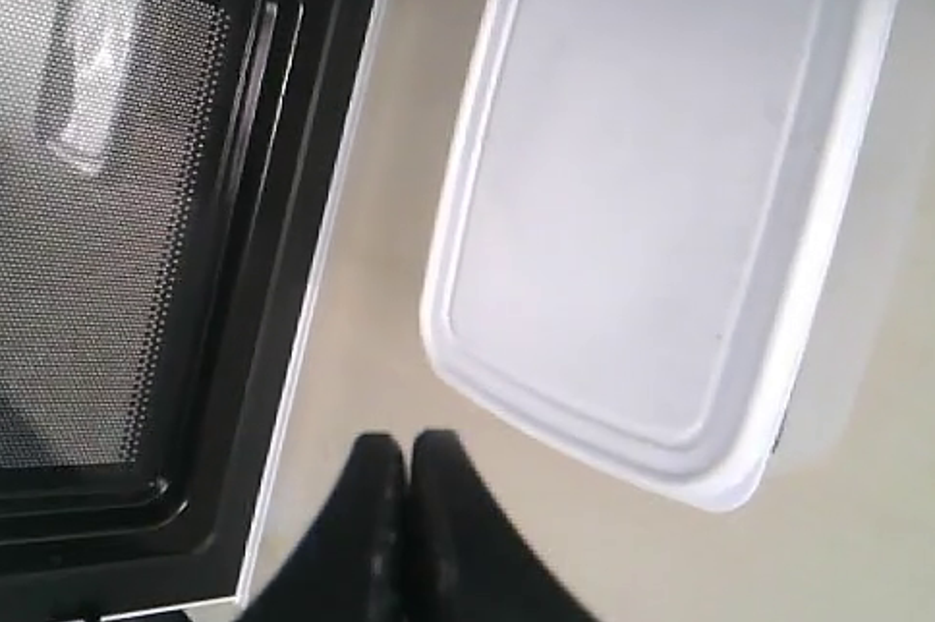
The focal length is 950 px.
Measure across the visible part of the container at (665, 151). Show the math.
Actual size ≈ 14.4 cm
Opposite edges: (465, 84), (912, 193)
Apparent size = √((912 − 465)² + (193 − 84)²) = 460 px
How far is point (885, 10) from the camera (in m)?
0.233
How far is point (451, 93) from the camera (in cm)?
43.3
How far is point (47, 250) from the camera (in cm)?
41.4
